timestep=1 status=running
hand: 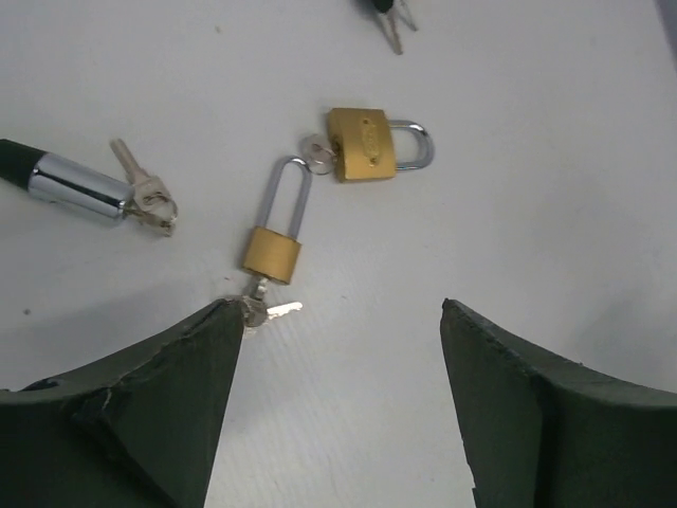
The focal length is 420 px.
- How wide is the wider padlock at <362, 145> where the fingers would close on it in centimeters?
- 4.6 cm
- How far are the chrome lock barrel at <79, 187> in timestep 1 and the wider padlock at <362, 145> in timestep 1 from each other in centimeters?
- 16.1 cm
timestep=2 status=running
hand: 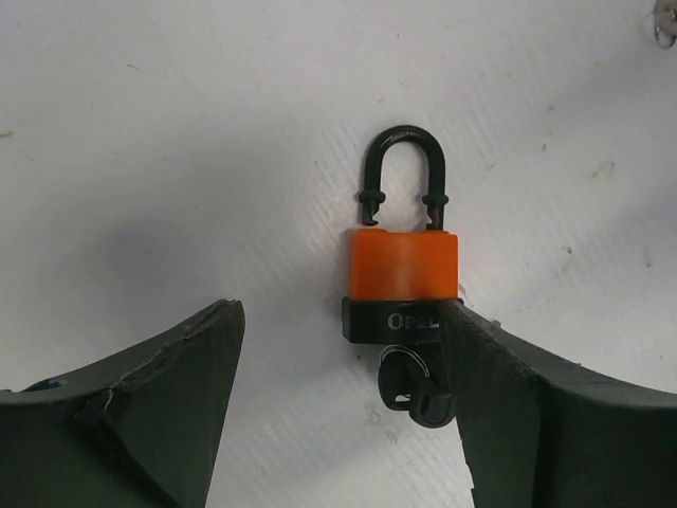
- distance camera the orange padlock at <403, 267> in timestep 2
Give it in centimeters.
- 15.3 cm
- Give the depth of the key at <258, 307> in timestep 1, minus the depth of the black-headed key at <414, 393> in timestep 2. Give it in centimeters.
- 7.9 cm
